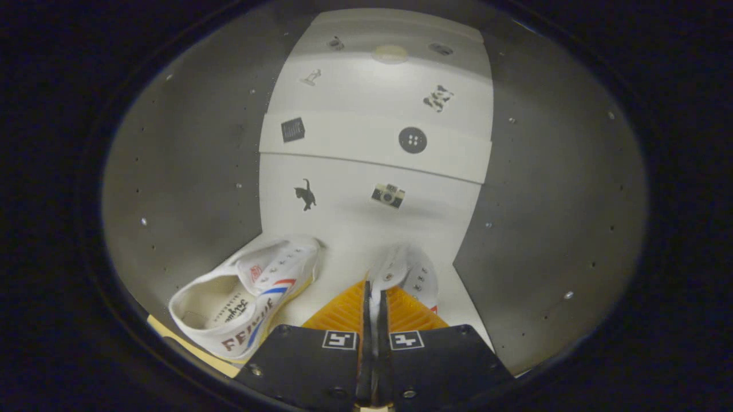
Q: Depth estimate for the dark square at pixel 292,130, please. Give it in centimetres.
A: Approx. 22.4 centimetres
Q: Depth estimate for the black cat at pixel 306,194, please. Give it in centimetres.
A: Approx. 25.9 centimetres
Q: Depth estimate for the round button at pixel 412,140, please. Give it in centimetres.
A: Approx. 22.2 centimetres
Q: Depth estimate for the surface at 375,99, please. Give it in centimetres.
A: Approx. 20.6 centimetres
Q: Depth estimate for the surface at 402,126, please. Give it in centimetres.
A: Approx. 21.7 centimetres
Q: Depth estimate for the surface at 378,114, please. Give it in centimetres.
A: Approx. 21.3 centimetres
